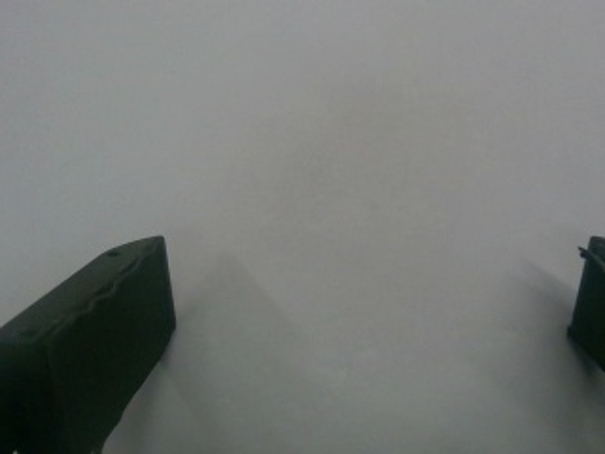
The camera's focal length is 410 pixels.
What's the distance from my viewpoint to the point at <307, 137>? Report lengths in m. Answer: 0.120 meters
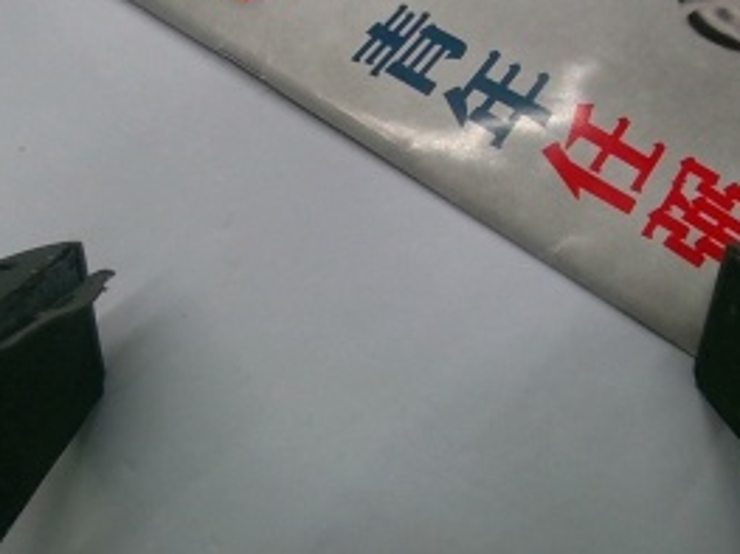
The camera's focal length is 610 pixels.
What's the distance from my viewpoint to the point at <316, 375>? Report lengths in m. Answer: 0.096 meters
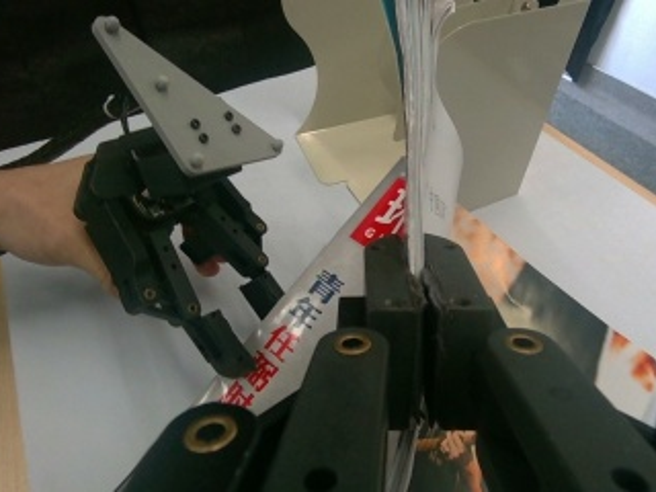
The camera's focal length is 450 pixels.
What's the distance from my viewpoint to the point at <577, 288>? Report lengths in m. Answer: 0.323 meters
